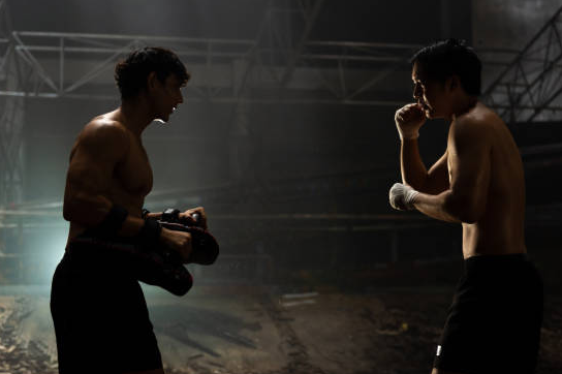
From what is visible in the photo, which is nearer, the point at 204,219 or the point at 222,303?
the point at 204,219

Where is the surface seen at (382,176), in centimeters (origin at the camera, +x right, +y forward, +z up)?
(212, 1232, 23)

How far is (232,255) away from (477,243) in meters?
7.74

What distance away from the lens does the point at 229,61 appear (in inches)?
527

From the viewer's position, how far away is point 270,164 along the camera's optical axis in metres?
13.9

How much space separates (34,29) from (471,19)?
1015 cm

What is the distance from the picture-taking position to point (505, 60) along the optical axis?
14787 mm

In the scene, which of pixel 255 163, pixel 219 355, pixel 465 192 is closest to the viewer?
pixel 465 192

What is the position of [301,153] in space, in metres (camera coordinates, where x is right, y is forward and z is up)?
(0.48, 14.09, 0.80)

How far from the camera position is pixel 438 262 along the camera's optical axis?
9858mm

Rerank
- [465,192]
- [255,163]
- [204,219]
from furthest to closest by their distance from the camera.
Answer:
[255,163]
[204,219]
[465,192]

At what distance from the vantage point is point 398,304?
28.6 feet

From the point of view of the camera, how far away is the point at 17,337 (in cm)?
738

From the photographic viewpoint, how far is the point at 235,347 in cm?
715

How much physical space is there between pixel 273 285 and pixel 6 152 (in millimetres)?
6081

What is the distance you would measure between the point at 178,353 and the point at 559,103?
11824 millimetres

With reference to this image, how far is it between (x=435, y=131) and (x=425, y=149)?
58 centimetres

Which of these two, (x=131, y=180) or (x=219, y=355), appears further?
(x=219, y=355)

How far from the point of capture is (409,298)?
899 centimetres

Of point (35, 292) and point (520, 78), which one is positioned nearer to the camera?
point (35, 292)

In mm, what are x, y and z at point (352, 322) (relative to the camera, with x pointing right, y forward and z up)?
(971, 7999, -1838)

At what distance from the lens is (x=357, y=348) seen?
7209mm

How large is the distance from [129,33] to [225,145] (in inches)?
131
